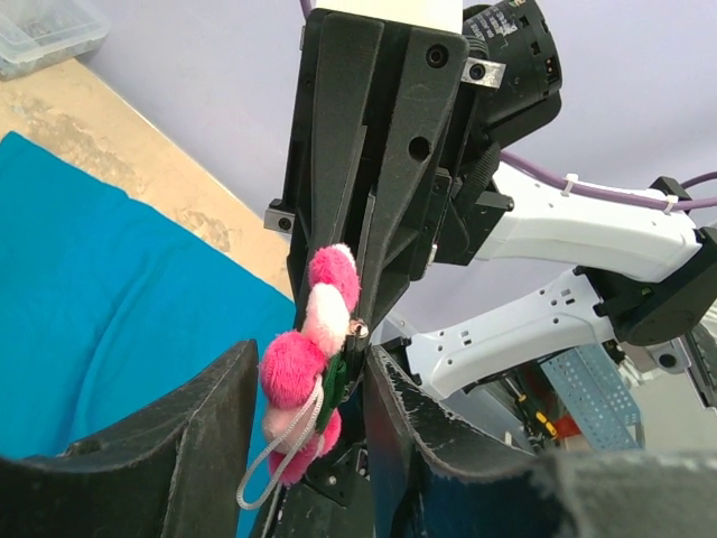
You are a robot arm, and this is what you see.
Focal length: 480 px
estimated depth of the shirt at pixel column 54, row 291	439mm
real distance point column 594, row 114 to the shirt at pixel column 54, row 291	664mm
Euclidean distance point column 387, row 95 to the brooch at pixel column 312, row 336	103mm
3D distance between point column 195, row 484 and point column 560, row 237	336mm
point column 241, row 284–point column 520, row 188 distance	394mm
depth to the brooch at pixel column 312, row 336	123mm
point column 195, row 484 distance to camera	76mm
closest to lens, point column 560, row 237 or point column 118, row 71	point column 560, row 237
